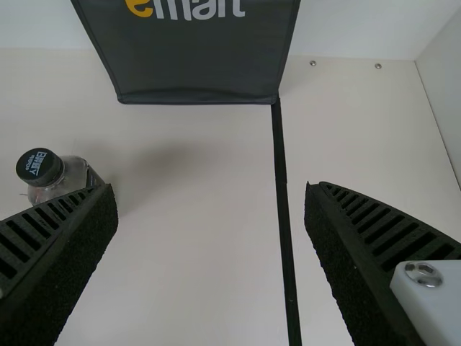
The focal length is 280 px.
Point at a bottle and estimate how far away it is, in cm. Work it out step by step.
Pixel: (52, 176)
Opposite edges: (23, 180), (85, 160)
Apparent size = √((85 − 23)² + (180 − 160)²) = 65 px
Real size ≈ 7.2 cm
Distance = focal length × real size ÷ apparent size = 280 × 7.2 ÷ 65 = 31.0 cm
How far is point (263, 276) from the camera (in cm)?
41.0
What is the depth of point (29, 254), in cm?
7.3
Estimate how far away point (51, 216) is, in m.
0.09
